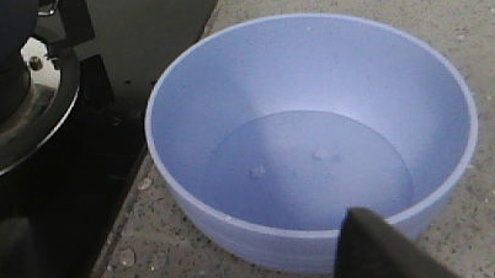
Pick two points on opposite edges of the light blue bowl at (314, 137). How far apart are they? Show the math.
Physical size ≈ 14.3 cm
Opposite edges: (172, 194), (460, 75)
Apparent size = √((460 - 172)² + (194 - 75)²) = 312 px
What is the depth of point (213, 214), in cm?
23.9
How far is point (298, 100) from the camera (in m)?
0.35
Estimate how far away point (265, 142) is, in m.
0.35
